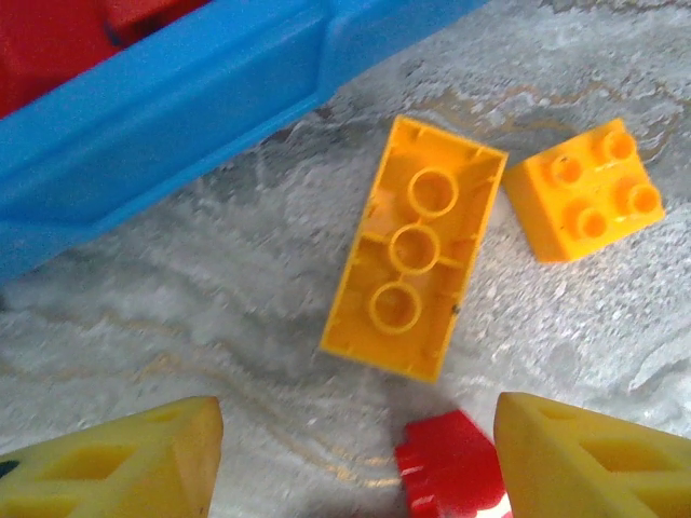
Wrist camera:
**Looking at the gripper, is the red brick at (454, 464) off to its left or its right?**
right

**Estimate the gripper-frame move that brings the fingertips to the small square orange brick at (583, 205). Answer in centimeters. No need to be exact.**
6 centimeters to the right / 4 centimeters up / 4 centimeters forward

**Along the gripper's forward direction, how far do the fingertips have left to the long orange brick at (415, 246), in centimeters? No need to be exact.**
4 centimeters

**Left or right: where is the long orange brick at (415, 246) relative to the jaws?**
right

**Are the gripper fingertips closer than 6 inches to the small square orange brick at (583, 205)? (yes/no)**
yes

